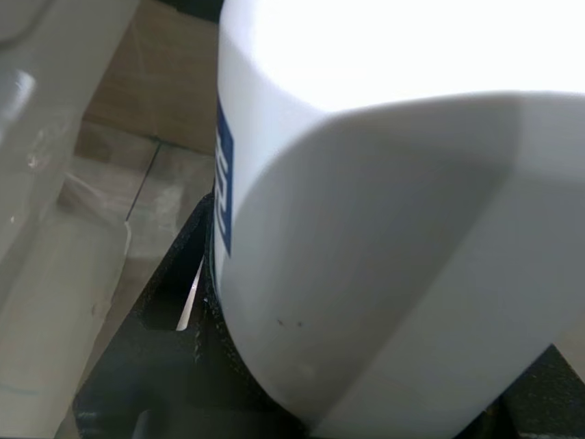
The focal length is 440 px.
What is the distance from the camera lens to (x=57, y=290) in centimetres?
43.8

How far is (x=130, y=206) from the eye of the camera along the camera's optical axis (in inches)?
25.45

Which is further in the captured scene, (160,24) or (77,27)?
(160,24)

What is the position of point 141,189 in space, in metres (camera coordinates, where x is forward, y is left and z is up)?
(0.661, 0.231, 0.046)

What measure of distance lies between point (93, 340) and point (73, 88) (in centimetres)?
41.3

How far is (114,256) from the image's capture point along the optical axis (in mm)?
575

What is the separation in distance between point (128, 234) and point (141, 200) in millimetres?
61

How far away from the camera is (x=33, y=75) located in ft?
0.671

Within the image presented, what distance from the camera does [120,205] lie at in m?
0.645

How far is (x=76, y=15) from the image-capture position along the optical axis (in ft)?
0.774

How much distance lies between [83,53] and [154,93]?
14.06 inches

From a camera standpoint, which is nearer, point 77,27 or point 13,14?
point 13,14

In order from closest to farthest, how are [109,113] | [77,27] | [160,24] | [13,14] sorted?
[13,14] → [77,27] → [160,24] → [109,113]

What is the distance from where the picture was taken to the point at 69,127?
25.9 centimetres

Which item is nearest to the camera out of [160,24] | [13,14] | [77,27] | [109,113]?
[13,14]

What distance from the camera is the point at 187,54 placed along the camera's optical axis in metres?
0.515

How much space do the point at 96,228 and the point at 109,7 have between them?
0.288 meters

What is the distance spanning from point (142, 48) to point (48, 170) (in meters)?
0.331

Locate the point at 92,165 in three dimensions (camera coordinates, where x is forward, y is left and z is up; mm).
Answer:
(662, 309, 83)

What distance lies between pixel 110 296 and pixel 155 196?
0.162m

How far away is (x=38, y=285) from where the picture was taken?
0.400 metres

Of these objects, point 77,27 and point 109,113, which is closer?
point 77,27

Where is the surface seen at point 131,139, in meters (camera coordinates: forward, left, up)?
(0.693, 0.258, 0.128)
